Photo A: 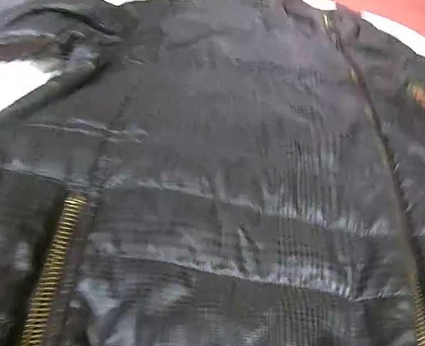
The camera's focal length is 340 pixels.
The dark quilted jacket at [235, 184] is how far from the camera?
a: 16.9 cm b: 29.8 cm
a
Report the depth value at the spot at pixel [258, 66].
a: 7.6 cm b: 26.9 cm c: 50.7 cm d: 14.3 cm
b
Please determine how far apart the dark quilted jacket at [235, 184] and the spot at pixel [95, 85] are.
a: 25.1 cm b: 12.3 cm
b
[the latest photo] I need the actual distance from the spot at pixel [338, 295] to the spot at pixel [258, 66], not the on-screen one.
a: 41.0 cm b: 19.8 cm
b
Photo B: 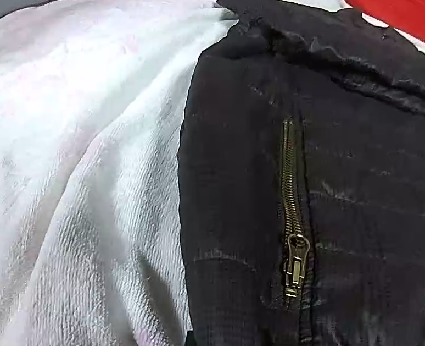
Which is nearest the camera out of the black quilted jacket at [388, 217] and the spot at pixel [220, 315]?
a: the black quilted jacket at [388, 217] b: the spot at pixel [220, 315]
b
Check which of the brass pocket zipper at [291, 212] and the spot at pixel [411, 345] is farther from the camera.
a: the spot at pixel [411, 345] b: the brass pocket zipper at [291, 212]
b
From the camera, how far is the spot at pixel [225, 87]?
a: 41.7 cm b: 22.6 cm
b
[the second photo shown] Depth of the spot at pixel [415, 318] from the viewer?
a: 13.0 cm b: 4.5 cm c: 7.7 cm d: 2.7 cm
a
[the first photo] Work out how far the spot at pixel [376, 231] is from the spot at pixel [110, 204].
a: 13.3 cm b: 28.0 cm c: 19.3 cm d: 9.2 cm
a
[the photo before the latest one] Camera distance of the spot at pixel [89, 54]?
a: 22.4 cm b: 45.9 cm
a
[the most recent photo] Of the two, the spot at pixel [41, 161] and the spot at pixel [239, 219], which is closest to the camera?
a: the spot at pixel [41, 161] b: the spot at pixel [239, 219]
b
